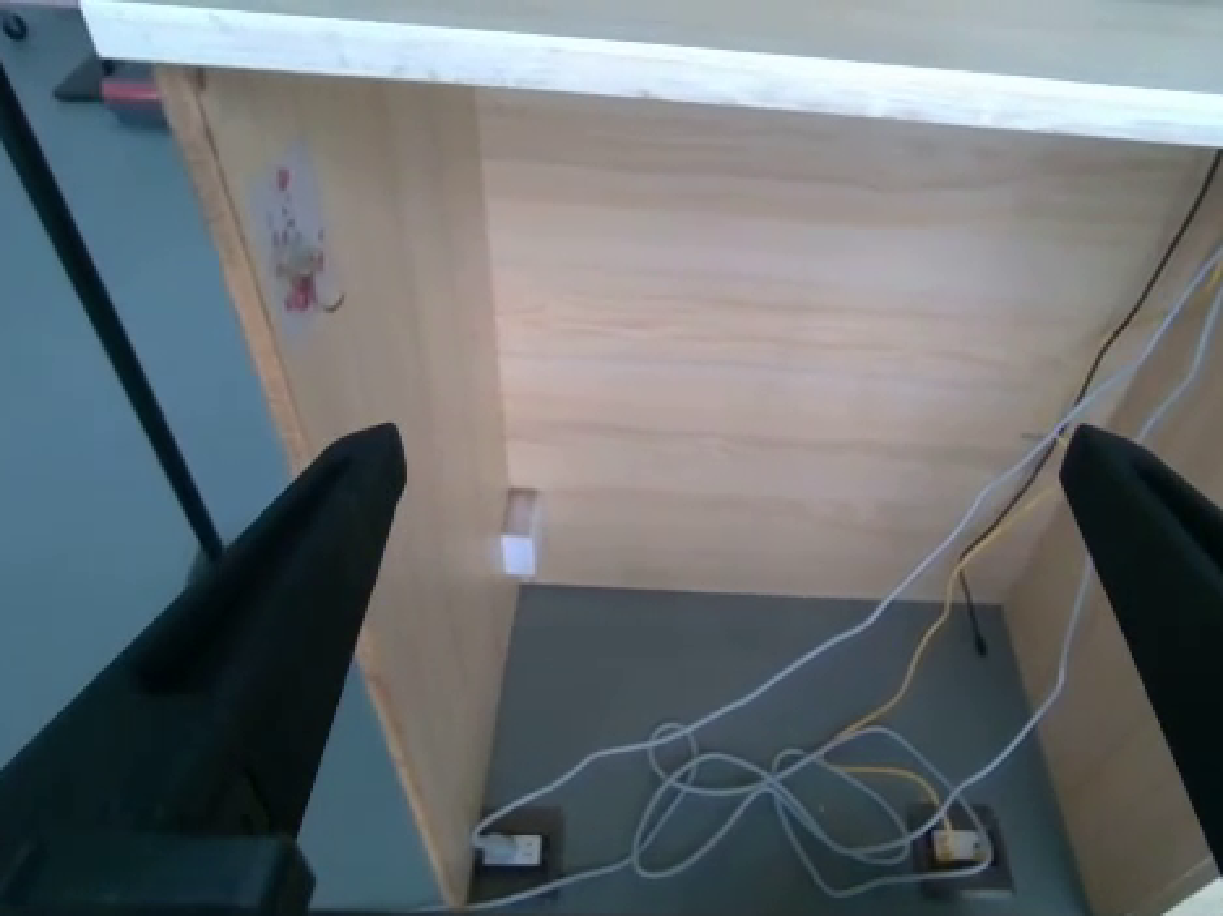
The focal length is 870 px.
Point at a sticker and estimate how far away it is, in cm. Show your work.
Location: (288, 212)
Edges: (274, 165), (310, 326)
Size in pixels = √((310 - 274)² + (326 - 165)²) = 165 px
Real size ≈ 7.5 cm
Distance = focal length × real size / size in pixels = 870 × 7.5 / 165 = 39.5 cm
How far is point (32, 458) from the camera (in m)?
1.44
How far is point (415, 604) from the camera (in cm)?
70.0
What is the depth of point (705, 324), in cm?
101.1
